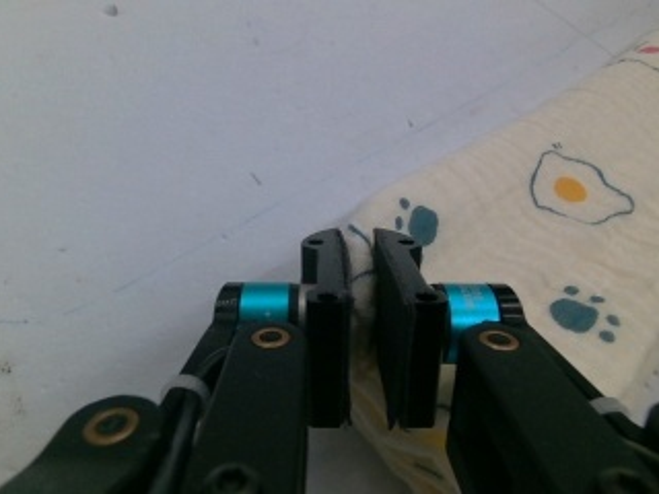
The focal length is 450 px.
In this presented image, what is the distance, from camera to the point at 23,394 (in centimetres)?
10.1

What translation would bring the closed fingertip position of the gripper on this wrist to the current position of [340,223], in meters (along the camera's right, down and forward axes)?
(-0.002, -0.015, 0.029)

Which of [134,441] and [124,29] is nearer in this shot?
[134,441]

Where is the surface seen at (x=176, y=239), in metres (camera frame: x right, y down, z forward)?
(-0.045, -0.002, 0.129)

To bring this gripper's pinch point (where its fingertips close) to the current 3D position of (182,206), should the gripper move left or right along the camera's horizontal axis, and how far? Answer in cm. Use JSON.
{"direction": "left", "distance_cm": 5.0}

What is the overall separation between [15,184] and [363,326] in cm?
11.2

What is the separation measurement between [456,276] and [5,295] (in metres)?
0.112

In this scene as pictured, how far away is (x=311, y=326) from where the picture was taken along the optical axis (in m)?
0.076

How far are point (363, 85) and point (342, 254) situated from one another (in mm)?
109

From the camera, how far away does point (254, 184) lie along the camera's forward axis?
0.474 ft

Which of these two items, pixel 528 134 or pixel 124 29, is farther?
pixel 124 29

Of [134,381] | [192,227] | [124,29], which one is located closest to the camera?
[134,381]

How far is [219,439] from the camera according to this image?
0.162 ft

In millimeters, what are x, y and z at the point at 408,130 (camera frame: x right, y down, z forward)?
(30, -44, 170)

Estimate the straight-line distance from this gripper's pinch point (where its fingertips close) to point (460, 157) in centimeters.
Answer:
5.6

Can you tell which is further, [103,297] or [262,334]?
[103,297]

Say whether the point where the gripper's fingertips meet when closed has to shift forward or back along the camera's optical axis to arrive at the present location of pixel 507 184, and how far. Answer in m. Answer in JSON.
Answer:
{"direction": "forward", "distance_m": 0.018}

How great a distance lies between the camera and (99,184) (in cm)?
13.4

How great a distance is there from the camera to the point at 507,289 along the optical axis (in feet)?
0.268

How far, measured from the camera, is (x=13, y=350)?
0.105 metres

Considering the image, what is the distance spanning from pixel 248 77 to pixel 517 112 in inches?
4.38

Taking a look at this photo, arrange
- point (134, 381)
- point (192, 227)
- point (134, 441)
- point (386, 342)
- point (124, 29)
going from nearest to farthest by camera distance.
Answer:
point (134, 441), point (386, 342), point (134, 381), point (192, 227), point (124, 29)

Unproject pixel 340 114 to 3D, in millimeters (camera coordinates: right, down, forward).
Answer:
(4, -50, 169)

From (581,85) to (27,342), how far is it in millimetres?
203

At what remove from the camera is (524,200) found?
12.8 cm

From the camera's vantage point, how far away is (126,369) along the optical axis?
0.354 feet

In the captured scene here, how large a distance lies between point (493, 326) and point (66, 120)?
0.145 m
